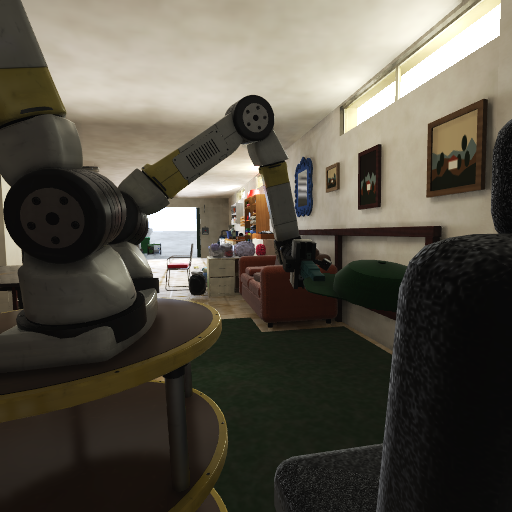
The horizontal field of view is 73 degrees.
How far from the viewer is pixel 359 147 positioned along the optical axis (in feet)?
11.688

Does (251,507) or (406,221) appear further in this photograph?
(406,221)

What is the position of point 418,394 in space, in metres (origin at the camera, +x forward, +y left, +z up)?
(0.319, -0.150, -0.128)

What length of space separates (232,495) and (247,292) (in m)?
3.445

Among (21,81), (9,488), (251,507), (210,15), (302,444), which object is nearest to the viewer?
(21,81)

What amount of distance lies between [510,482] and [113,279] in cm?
47.0

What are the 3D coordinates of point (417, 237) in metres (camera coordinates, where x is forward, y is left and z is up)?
(2.703, -1.267, 0.145)

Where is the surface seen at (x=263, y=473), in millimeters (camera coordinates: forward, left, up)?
(1519, -33, -959)

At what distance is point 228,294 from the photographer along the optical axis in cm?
577.3

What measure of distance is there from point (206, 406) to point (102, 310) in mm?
421

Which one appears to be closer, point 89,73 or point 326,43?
point 326,43

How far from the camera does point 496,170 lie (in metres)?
0.344

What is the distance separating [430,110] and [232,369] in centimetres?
243.8

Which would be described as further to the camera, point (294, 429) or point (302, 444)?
point (294, 429)

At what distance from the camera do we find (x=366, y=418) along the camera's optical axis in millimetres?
1952

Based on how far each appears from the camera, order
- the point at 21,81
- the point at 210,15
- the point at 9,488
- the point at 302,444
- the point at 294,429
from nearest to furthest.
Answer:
the point at 21,81
the point at 9,488
the point at 302,444
the point at 294,429
the point at 210,15

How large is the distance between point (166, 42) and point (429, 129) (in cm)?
207.2

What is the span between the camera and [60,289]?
1.404 feet

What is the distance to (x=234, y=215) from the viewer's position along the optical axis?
12.179m

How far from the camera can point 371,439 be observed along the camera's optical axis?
175.5 centimetres

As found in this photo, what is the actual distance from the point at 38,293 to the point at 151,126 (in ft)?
15.671

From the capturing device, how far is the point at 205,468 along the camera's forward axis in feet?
1.861

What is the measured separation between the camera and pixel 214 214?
1463.2cm
